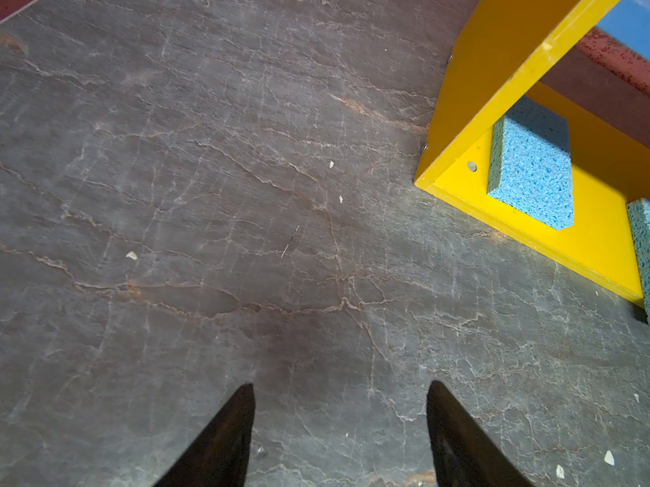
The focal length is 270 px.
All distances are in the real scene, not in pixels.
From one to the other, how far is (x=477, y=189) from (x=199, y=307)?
0.747 feet

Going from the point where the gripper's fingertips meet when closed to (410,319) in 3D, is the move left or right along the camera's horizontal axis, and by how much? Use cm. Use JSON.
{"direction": "right", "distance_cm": 5.6}

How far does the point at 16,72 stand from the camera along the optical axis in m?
0.189

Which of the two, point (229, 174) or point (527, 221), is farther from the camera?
point (527, 221)

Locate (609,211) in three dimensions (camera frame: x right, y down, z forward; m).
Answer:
(0.283, -0.030, 0.256)

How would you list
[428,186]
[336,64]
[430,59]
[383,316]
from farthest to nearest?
1. [430,59]
2. [336,64]
3. [428,186]
4. [383,316]

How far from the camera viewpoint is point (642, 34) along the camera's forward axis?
0.341ft

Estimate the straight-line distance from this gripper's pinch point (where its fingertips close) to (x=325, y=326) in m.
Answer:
0.084

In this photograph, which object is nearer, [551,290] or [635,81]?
[551,290]

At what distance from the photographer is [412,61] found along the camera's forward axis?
0.280 m

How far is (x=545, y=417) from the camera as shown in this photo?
0.622 feet

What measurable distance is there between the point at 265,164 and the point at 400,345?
0.507 feet

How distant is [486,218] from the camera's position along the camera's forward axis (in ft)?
0.749

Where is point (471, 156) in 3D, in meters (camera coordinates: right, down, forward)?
(0.132, -0.073, 0.238)

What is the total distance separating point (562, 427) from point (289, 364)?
204mm

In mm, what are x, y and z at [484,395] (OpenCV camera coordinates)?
(112, 99, 185)

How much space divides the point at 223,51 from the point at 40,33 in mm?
118

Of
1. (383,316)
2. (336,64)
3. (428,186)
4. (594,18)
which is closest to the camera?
(594,18)

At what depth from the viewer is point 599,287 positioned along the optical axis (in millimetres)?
239

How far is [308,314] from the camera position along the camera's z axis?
7.02 inches

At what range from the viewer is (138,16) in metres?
0.224

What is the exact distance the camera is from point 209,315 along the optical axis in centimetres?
16.7

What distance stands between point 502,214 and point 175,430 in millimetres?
267

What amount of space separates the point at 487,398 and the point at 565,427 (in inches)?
2.64

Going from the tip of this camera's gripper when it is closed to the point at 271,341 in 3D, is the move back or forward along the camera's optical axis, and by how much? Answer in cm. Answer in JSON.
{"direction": "forward", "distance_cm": 7.5}

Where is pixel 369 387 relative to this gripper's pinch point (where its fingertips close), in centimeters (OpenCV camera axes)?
(2.3, 3.5, 7.8)
